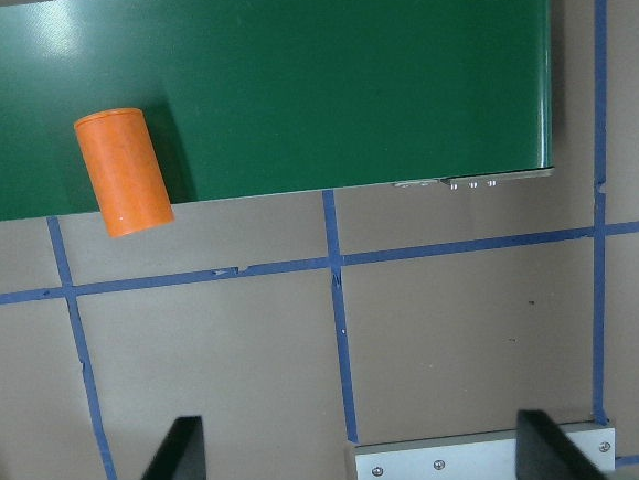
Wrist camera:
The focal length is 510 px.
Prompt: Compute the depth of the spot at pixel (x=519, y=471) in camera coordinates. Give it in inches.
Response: Around 5.7 inches.

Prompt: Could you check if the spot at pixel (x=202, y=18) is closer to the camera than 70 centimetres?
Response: Yes.

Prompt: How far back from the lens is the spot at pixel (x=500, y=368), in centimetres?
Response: Around 48.6 centimetres.

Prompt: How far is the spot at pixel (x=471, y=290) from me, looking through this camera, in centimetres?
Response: Around 46.9 centimetres.

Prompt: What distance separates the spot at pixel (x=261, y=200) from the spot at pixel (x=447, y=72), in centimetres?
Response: Around 18.7 centimetres.

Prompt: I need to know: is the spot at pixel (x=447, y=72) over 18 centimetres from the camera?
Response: Yes.

